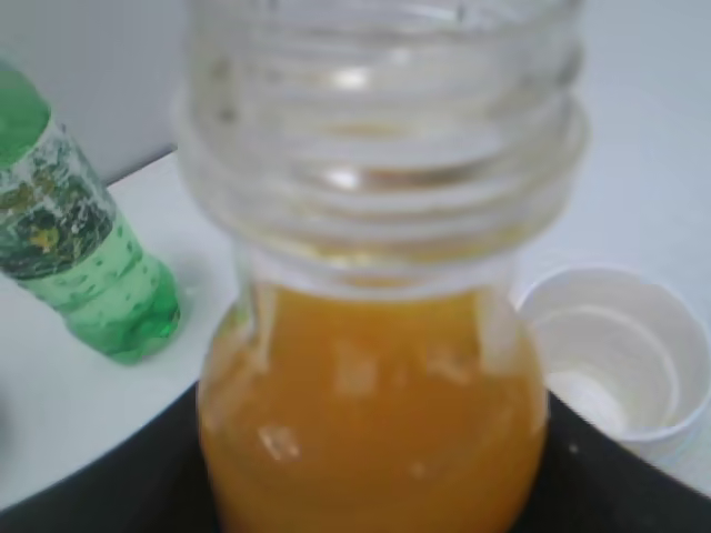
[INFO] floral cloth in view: No
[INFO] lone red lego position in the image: Not visible
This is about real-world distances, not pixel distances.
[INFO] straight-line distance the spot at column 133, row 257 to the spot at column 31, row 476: 109 mm
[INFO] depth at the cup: 258 mm
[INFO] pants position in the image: Not found
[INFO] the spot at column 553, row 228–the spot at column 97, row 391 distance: 272 mm
